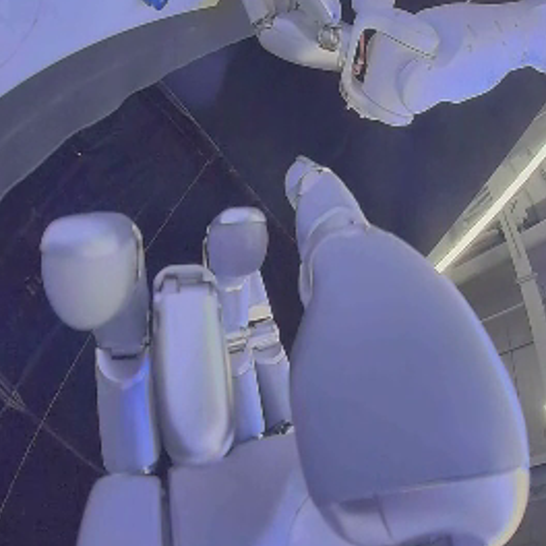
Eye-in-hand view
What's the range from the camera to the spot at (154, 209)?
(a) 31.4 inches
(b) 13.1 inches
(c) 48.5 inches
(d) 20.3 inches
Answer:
a
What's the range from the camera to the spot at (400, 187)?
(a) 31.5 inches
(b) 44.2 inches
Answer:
b
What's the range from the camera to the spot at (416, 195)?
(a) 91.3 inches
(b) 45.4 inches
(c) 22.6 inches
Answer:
b
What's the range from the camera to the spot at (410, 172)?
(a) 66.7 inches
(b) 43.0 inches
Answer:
b
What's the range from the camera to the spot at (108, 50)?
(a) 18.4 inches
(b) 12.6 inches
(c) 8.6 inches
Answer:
c
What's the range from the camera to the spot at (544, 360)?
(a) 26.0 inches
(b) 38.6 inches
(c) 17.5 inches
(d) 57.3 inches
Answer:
d
